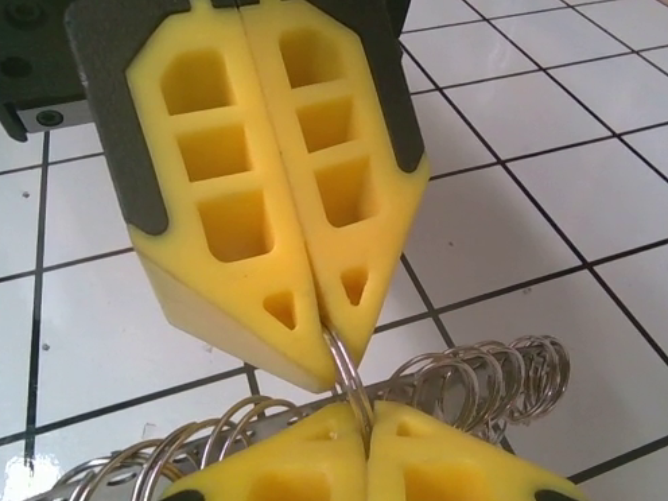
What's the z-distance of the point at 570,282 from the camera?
It's about 29.7 cm away.
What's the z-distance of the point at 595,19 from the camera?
It's about 51.3 cm away.
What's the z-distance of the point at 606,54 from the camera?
It's about 46.8 cm away.
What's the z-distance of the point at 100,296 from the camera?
It's about 29.6 cm away.
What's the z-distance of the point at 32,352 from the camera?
It's about 27.4 cm away.
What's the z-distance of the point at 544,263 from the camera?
It's about 30.7 cm away.
